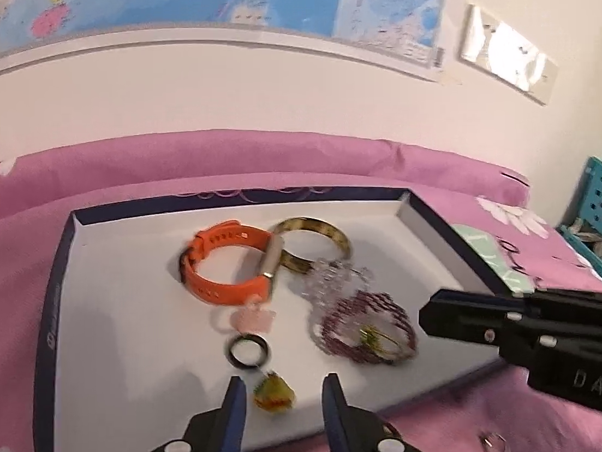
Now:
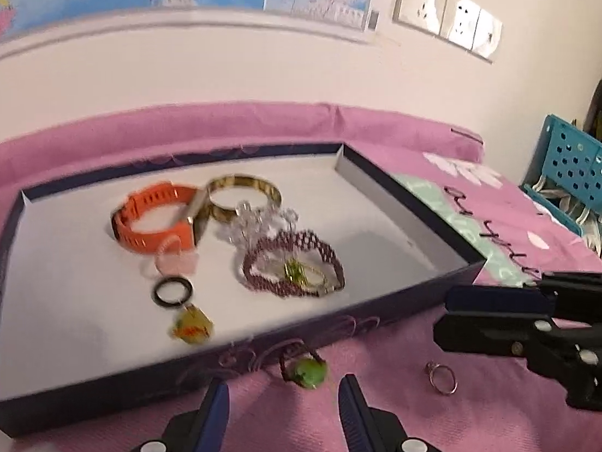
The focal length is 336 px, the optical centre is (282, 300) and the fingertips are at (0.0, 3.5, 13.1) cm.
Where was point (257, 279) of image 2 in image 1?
[334, 343]
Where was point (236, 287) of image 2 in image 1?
[312, 350]
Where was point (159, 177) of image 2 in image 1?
[225, 214]
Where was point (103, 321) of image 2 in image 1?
[172, 379]
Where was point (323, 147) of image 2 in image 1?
[389, 192]
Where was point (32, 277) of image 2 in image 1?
[89, 318]
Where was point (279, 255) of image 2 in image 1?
[355, 317]
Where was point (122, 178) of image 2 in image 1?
[184, 209]
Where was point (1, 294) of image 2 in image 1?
[56, 339]
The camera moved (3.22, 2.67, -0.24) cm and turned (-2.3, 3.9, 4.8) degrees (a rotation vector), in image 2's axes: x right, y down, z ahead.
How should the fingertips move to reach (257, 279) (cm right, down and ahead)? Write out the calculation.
In image 1: (334, 343)
Lens distortion: small
Without the rotation = (334, 343) rotated by (2.3, -3.9, -4.8) degrees = (313, 326)
Shift in x = 313 − 257 = 56 px
Pixels from centre = 313 − 282 = 31 px
Depth = (focal length × move right − pixels from centre × move ahead) / shift = (336 × 3.22 − 31 × (-0.24)) / 56 = (1081.92 − (-7.44)) / 56 = 1089.36 / 56 = 19.5 cm
Right of the camera = (x − centre x) × depth / focal length = (257 − 282) × 19.5 / 336 = -1.5 cm
Down from the camera = (y − centre y) × depth / focal length = (279 − 300) × 19.5 / 336 = -1.2 cm
From the fingertips = (right, down, depth) − fingertips = (-1.5, -1.2, 19.5) − (0.0, 3.5, 13.1) = (-1.5, -4.7, 6.4) cm
Between the fingers? no
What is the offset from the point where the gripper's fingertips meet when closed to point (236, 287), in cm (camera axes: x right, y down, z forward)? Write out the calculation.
In image 1: (312, 350)
Lens distortion: small
Without the rotation = (312, 350) rotated by (2.3, -3.9, -4.8) degrees = (292, 334)
Shift in x = 292 − 236 = 56 px
Pixels from centre = 292 − 282 = 10 px
Depth = (focal length × move right − pixels from centre × move ahead) / shift = (336 × 3.22 − 10 × (-0.24)) / 56 = (1081.92 − (-2.4)) / 56 = 1084.32 / 56 = 19.4 cm
Right of the camera = (x − centre x) × depth / focal length = (236 − 282) × 19.4 / 336 = -2.7 cm
Down from the camera = (y − centre y) × depth / focal length = (287 − 300) × 19.4 / 336 = -0.8 cm
From the fingertips = (right, down, depth) − fingertips = (-2.7, -0.8, 19.4) − (0.0, 3.5, 13.1) = (-2.7, -4.3, 6.3) cm
Between the fingers? no
